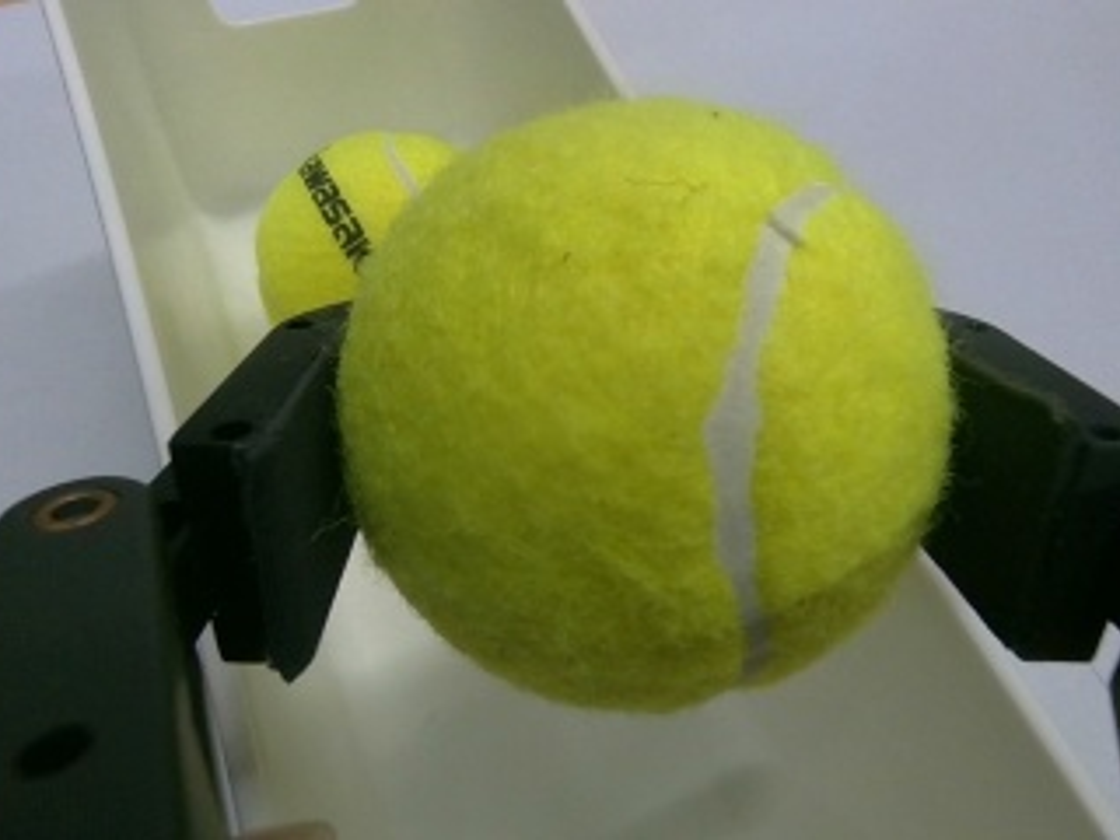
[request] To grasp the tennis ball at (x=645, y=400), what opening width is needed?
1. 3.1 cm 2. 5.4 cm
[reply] 2.
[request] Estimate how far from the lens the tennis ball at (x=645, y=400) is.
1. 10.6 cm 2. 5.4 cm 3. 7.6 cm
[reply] 2.
